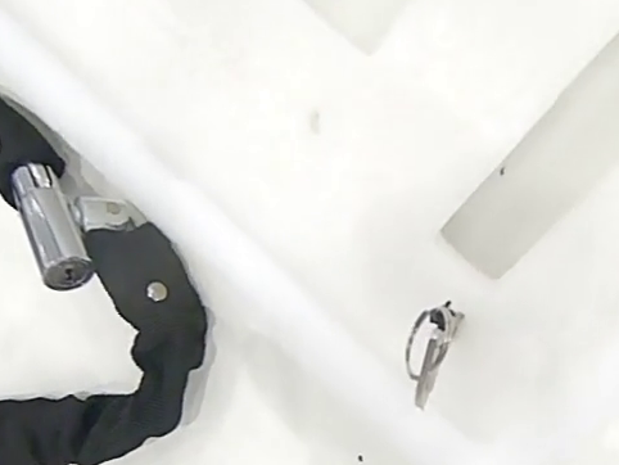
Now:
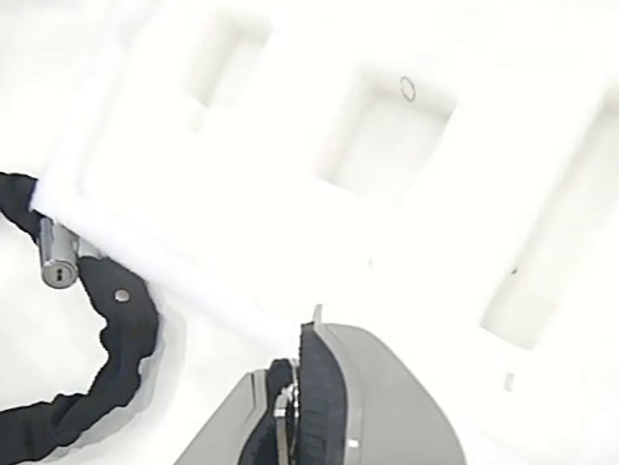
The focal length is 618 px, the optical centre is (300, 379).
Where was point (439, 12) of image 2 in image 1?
out of view
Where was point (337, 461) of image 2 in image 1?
moved
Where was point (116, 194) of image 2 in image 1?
[96, 120]
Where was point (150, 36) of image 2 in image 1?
out of view
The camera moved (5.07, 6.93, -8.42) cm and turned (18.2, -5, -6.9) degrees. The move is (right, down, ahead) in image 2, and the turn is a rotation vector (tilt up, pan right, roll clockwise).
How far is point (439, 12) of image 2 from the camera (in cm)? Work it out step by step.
In image 1: out of view, so can't triangulate
Estimated depth ≈ 25.0 cm
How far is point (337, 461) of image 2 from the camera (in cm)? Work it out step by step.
In image 1: it moved, so can't triangulate
Estimated depth ≈ 9.3 cm
